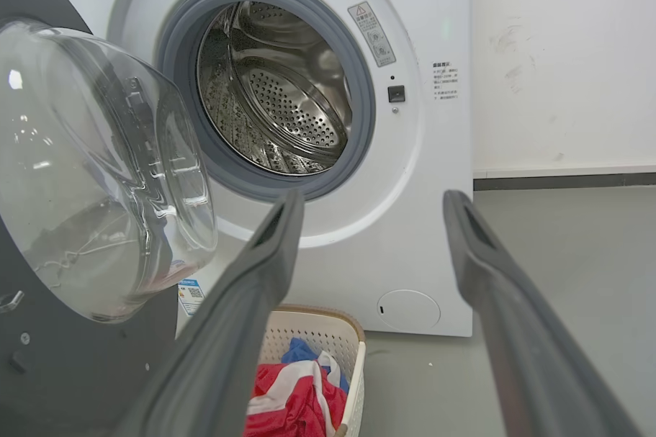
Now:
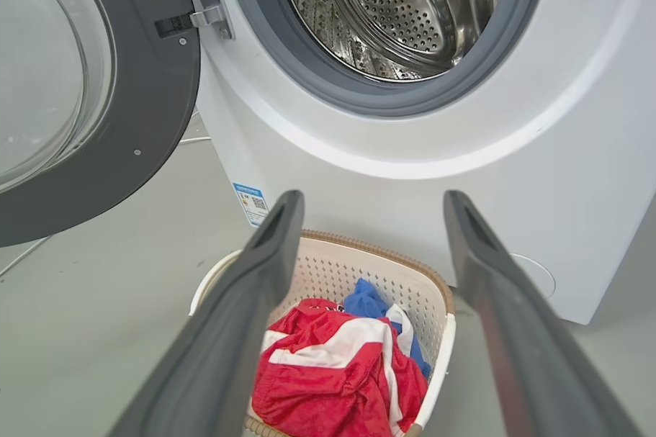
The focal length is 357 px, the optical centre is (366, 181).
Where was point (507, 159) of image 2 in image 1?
[381, 220]
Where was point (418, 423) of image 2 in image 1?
[344, 423]
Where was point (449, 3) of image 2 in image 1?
[337, 111]
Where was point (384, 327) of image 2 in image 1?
[313, 364]
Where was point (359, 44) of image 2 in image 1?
[272, 146]
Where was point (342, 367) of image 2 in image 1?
[284, 406]
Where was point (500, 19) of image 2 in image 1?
[356, 133]
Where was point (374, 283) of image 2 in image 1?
[305, 338]
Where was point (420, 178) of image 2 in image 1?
[326, 244]
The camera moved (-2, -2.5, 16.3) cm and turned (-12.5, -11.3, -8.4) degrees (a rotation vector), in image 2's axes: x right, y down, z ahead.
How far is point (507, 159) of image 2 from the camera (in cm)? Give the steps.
In image 1: (381, 220)
Lens distortion: small
Without the rotation = (381, 220) rotated by (12.5, 11.3, 8.4) degrees = (453, 149)
Shift in x = 453 - 507 = -54 px
Pixels from centre = 453 - 366 = 87 px
Depth = (focal length * move right - pixels from centre * move ahead) / shift = (357 * (-2) - 87 * 16.3) / (-54) = (-714 - 1418.1) / (-54) = -2132.1 / (-54) = 39.5 cm
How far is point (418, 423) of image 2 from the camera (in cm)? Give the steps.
In image 1: (344, 423)
Lens distortion: small
Without the rotation = (344, 423) rotated by (12.5, 11.3, 8.4) degrees = (387, 322)
Shift in y = 322 - 423 = -101 px
Pixels from centre = 322 - 181 = 141 px
Depth = (focal length * move down - pixels from centre * move ahead) / shift = (357 * (-2.5) - 141 * 16.3) / (-101) = (-892.5 - 2298.3) / (-101) = -3190.8 / (-101) = 31.6 cm
